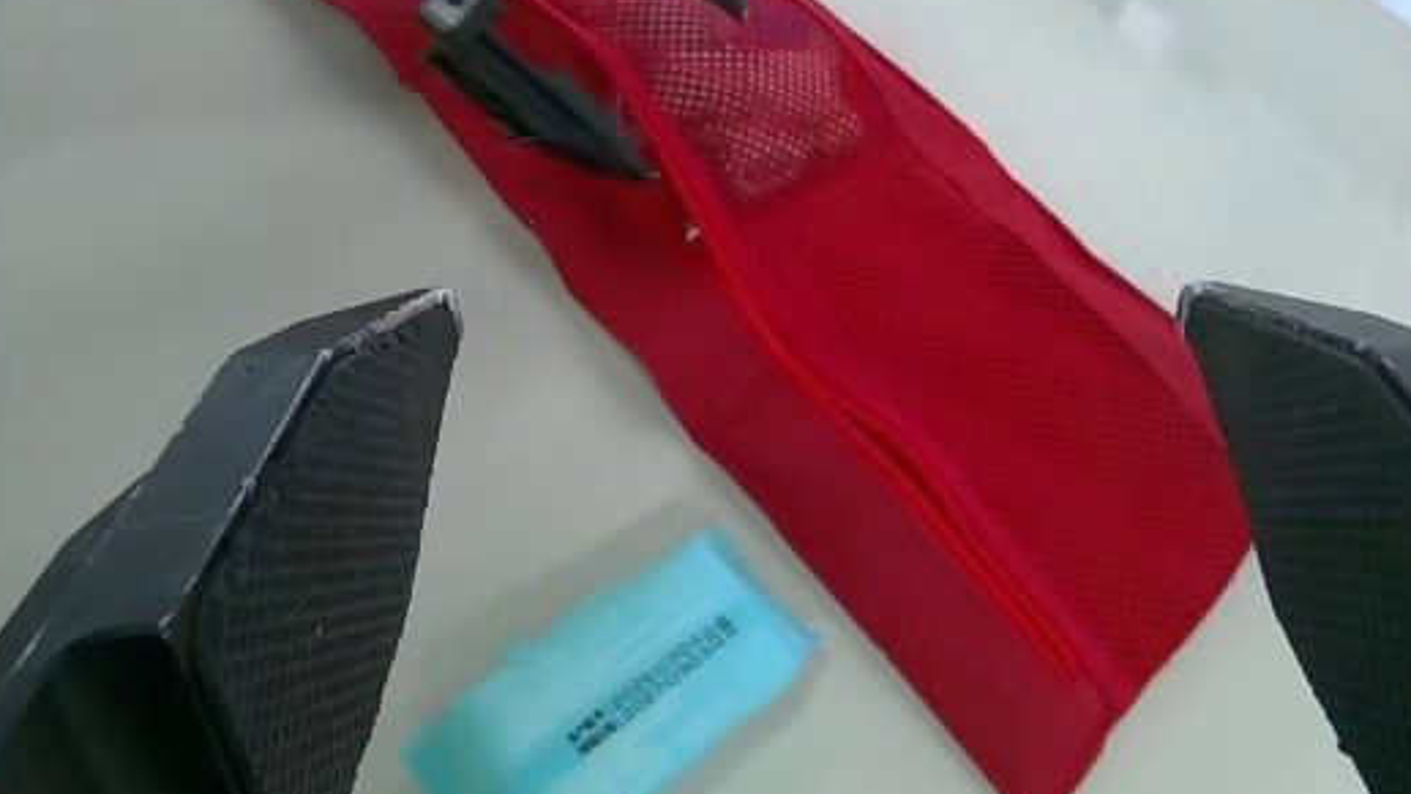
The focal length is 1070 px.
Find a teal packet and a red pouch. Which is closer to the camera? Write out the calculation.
Teal packet: at (536, 770), depth ≈ 23.7 cm
Red pouch: at (967, 424), depth ≈ 33.0 cm
Compare the depths: 23.7 < 33.0
Closer to the camera: teal packet
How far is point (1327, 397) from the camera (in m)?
0.079
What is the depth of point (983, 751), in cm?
27.5
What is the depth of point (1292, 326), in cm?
8.4
